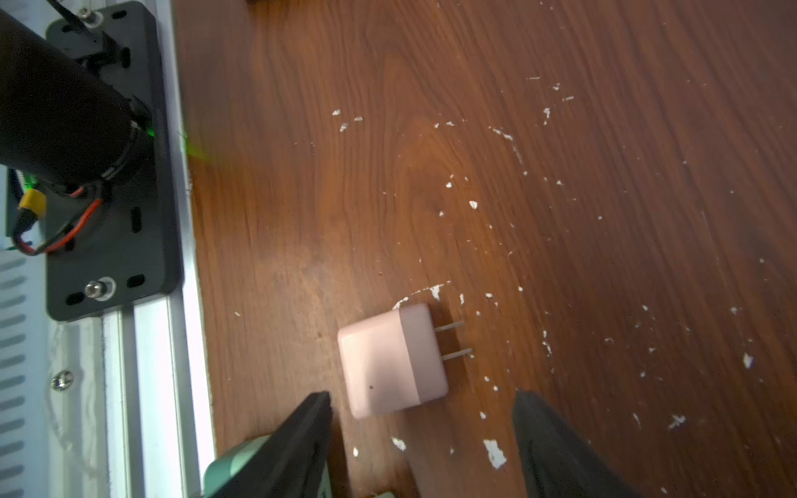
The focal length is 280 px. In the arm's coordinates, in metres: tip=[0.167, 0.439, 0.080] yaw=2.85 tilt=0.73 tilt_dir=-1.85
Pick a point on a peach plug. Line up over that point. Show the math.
Peach plug: at (388, 360)
Spot straight below the gripper: (418, 391)
Offset right in the picture: about -0.014 m
Offset up in the picture: about 0.012 m
Picture right, in the arm's axes = (cos(yaw), sin(yaw)) = (cos(2.85), sin(2.85)) = (-0.958, 0.287)
Picture up, in the arm's axes = (-sin(yaw), cos(yaw)) = (-0.287, -0.958)
Move = offset right * picture right + offset up * picture up = -0.014 * (-0.958, 0.287) + 0.012 * (-0.287, -0.958) = (0.010, -0.016) m
Target = tip + move = (0.167, 0.439) + (0.010, -0.016) = (0.177, 0.423) m
Length of the move = sqrt(0.010^2 + (-0.016)^2) = 0.019 m
Lined up before moving (within 0.02 m)? 0.019 < 0.02, so yes
